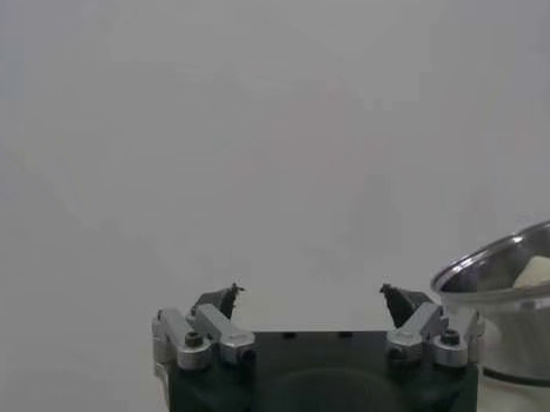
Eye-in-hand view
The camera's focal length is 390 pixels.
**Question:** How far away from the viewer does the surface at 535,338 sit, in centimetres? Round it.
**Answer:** ~27 centimetres

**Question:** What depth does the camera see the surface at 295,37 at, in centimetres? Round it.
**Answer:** ~64 centimetres

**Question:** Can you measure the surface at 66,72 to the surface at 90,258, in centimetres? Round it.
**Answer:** ~29 centimetres

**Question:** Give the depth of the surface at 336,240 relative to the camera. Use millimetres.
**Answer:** ~624 millimetres

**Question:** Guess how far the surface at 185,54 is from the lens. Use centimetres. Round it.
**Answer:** ~62 centimetres

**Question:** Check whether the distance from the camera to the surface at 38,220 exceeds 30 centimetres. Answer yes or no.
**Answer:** Yes

